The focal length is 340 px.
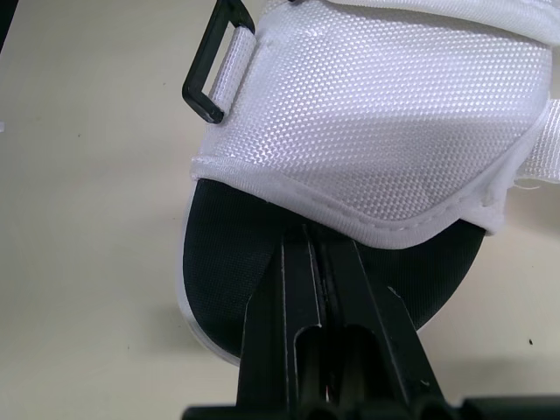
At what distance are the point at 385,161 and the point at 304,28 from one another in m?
0.048

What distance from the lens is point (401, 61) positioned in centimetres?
9.8

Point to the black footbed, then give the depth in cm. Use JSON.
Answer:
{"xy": [222, 263], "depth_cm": 10.3}

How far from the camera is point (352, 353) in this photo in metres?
0.061

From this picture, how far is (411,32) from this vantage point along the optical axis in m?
0.099

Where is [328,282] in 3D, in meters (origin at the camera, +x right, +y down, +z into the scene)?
(0.009, 0.014, 0.069)

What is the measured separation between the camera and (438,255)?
101 mm

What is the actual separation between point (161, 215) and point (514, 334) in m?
0.131

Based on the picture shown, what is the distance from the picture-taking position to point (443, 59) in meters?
0.097

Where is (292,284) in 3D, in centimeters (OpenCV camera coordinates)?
(0.2, 1.4, 6.8)

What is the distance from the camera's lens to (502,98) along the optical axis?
9.5cm

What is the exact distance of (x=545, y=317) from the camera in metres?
0.124

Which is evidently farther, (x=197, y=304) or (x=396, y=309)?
(x=197, y=304)

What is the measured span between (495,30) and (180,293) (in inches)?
4.86

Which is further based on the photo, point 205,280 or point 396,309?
point 205,280

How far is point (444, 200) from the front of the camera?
0.090 metres

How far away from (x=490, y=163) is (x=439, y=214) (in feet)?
0.069
